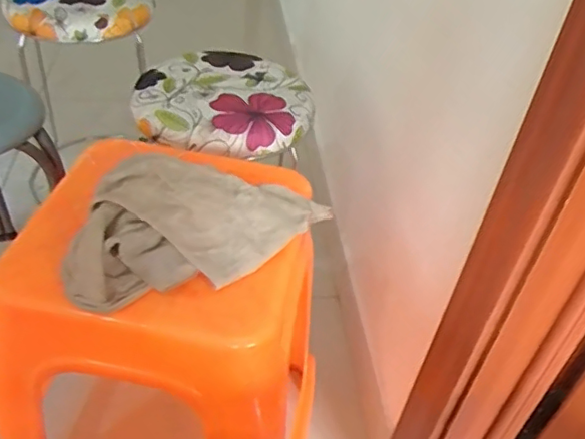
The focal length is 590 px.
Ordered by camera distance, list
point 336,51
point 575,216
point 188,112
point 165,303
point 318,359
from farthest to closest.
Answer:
point 336,51, point 318,359, point 188,112, point 165,303, point 575,216

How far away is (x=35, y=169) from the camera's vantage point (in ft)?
3.74

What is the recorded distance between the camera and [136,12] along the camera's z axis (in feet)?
3.36

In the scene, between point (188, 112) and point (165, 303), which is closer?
point (165, 303)

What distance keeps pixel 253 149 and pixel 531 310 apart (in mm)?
409

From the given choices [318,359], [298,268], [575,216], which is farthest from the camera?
[318,359]

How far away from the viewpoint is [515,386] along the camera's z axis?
25.15 inches

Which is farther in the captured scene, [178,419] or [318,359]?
[318,359]

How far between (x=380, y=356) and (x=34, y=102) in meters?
0.63

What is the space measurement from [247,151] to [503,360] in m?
0.41

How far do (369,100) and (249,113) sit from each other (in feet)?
1.07

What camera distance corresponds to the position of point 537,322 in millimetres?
578

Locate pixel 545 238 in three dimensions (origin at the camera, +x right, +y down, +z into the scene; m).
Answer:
(0.218, 0.016, 0.507)

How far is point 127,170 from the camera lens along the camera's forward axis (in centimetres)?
58.6

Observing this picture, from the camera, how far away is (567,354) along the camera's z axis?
597mm

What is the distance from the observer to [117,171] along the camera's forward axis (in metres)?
0.59

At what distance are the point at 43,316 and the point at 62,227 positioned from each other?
88mm

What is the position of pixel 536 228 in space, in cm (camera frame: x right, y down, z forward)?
(20.9, 0.7, 50.5)

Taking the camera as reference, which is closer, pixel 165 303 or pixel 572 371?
pixel 165 303

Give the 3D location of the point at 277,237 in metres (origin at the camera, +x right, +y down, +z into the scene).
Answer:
(-0.015, 0.018, 0.599)

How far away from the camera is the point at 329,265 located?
1.16 meters

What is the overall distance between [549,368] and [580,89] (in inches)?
12.26

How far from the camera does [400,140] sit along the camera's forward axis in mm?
881
